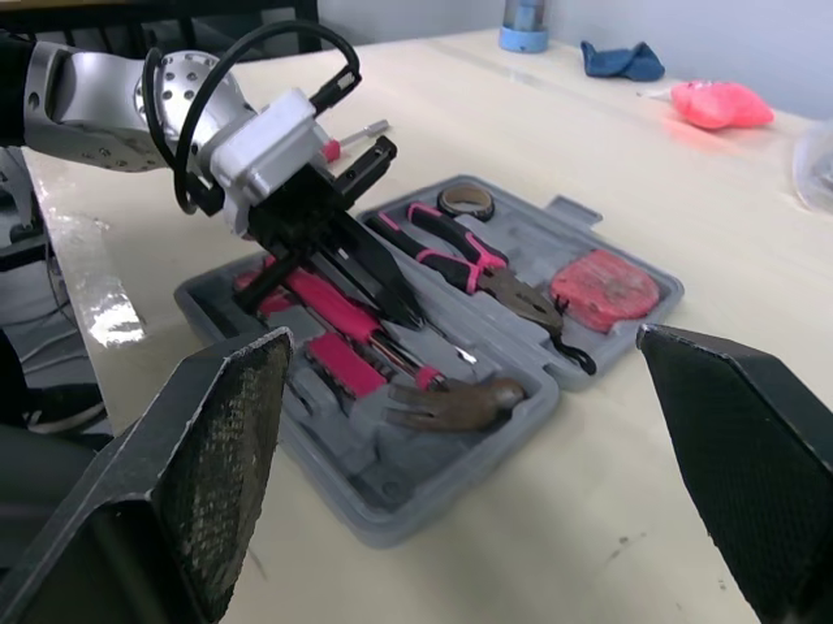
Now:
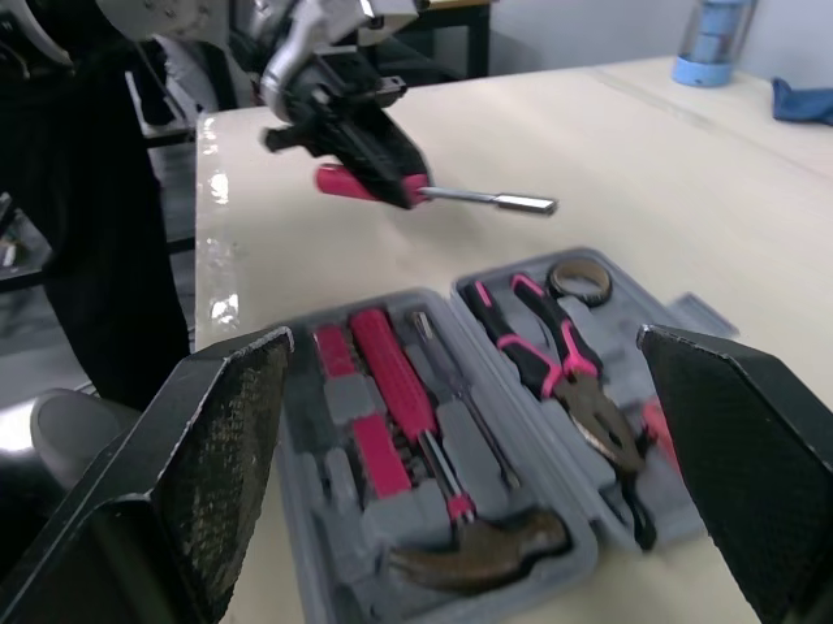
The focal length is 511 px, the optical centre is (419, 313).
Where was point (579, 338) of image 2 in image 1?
[483, 243]
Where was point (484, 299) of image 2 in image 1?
[392, 225]
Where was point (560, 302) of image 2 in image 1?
[456, 219]
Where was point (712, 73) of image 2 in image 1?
[532, 40]
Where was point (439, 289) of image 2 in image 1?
hidden
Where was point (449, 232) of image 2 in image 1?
hidden
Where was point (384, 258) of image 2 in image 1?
hidden
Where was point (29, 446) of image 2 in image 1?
out of view
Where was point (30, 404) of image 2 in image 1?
out of view
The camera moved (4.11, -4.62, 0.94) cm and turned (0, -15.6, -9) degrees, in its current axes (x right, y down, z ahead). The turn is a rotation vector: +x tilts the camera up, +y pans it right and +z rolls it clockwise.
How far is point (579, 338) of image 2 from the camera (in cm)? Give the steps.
Same point in image 1: (483, 243)
Lens distortion: small
Corrected for the turn = (483, 243) rotated by (0, 15.6, 9) degrees = (644, 261)
Shift in y = 261 - 338 = -77 px
Pixels from centre = 261 - 313 = -52 px
Depth = (focal length * move down - pixels from centre * move ahead) / shift = (511 * (-4.62) - (-52) * 0.94) / (-77) = (-2360.82 - (-48.88)) / (-77) = -2311.94 / (-77) = 30.0 cm
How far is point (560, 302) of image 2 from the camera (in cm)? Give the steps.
Same point in image 1: (456, 219)
Lens distortion: small
Corrected for the turn = (456, 219) rotated by (0, 15.6, 9) degrees = (617, 232)
Shift in y = 232 - 302 = -70 px
Pixels from centre = 232 - 313 = -81 px
Depth = (focal length * move down - pixels from centre * move ahead) / shift = (511 * (-4.62) - (-81) * 0.94) / (-70) = (-2360.82 - (-76.14)) / (-70) = -2284.68 / (-70) = 32.6 cm
